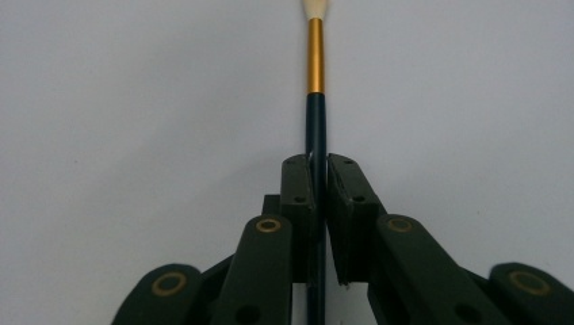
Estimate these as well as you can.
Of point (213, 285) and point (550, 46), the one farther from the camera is point (550, 46).
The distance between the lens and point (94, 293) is eleven centimetres.
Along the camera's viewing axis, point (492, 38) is thirteen centimetres out.
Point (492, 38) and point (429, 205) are eight centimetres apart.
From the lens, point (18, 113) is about twelve centimetres away.
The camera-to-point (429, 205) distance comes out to eleven centimetres.
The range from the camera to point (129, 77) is thirteen centimetres.
